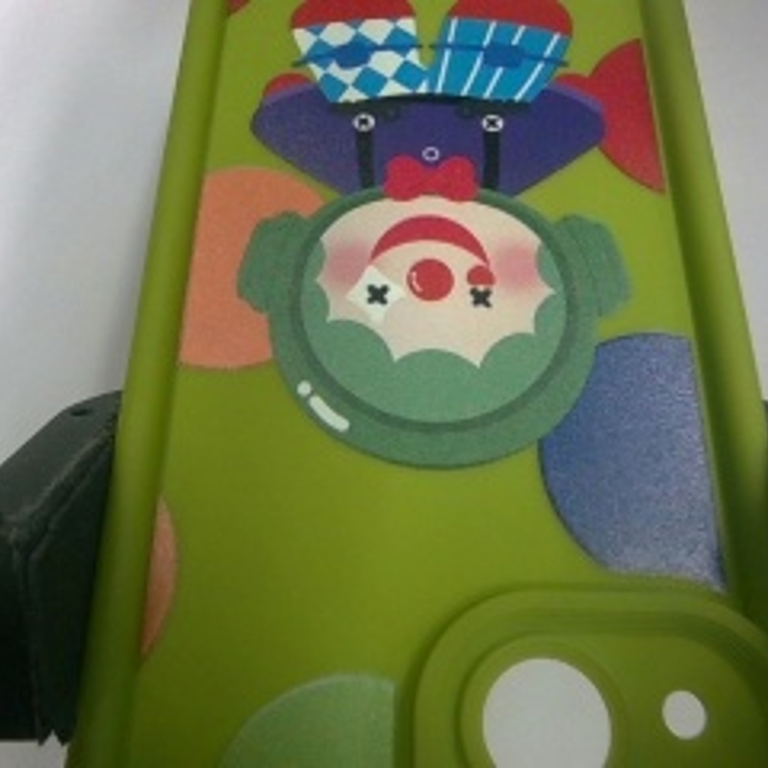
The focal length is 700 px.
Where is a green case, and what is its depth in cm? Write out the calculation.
Position in the image: (446, 568)
Endpoints: (126, 384), (756, 384)
Size in pixels = 756 - 126 = 630 px
True size: about 6.8 cm
Distance from the camera = focal length * true size / size in pixels = 700 * 6.8 / 630 = 7.6 cm
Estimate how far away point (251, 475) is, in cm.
7.3
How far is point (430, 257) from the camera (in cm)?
8.1
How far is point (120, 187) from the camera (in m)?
0.178
